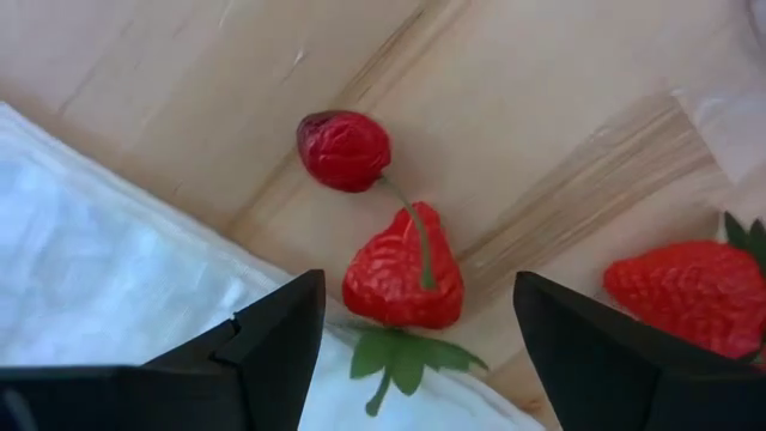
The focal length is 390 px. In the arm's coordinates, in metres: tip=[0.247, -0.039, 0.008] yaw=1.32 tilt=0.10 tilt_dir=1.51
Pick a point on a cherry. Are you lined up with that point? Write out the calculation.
Cherry: at (345, 151)
Going straight down, the gripper lands at: (422, 286)
Error right in the picture ≈ -0.019 m
Error up in the picture ≈ 0.039 m
Picture right, in the arm's axes = (cos(yaw), sin(yaw)) = (cos(1.32), sin(1.32)) = (0.248, 0.969)
Picture up, in the arm's axes = (-sin(yaw), cos(yaw)) = (-0.969, 0.248)
Move = error right × picture right + error up × picture up = -0.019 × (0.248, 0.969) + 0.039 × (-0.969, 0.248) = (-0.043, -0.009) m
Goal = tip + move = (0.247, -0.039) + (-0.043, -0.009) = (0.204, -0.048) m
Distance to move = √((-0.043)² + (-0.009)²) = 0.044 m
Lined up (within 0.02 m)? 0.044 ≥ 0.02, so no
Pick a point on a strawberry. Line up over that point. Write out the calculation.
Strawberry: at (402, 272)
Going straight down, the gripper lands at: (422, 286)
Error right in the picture ≈ -0.006 m
Error up in the picture ≈ 0.008 m
Picture right, in the arm's axes = (cos(yaw), sin(yaw)) = (cos(1.32), sin(1.32)) = (0.248, 0.969)
Picture up, in the arm's axes = (-sin(yaw), cos(yaw)) = (-0.969, 0.248)
Move = error right × picture right + error up × picture up = -0.006 × (0.248, 0.969) + 0.008 × (-0.969, 0.248) = (-0.009, -0.004) m
Goal = tip + move = (0.247, -0.039) + (-0.009, -0.004) = (0.238, -0.043) m
Distance to move = √((-0.009)² + (-0.004)²) = 0.010 m
Lined up already (within 0.02 m)? 0.010 < 0.02, so yes
